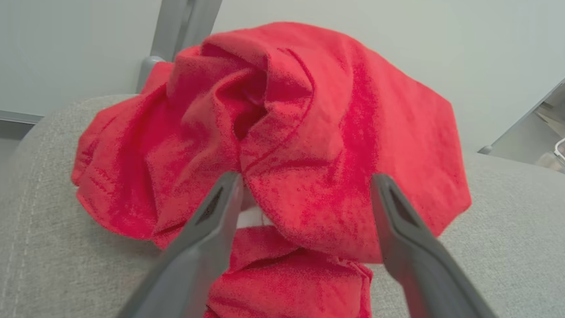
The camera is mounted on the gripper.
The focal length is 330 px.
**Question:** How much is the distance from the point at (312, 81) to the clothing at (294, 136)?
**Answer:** 2.3 centimetres

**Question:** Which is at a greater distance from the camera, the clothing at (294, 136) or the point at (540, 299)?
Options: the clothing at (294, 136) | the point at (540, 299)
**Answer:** the point at (540, 299)

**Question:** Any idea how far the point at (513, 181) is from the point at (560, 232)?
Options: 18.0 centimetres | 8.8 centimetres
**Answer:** 8.8 centimetres

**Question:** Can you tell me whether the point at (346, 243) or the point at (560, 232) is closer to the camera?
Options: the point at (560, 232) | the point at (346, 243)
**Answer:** the point at (346, 243)

